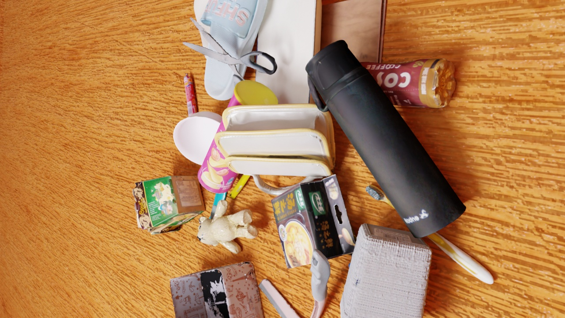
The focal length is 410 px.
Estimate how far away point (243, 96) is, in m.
0.648
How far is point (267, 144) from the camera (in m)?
0.576
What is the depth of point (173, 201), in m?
0.788
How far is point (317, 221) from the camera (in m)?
0.576
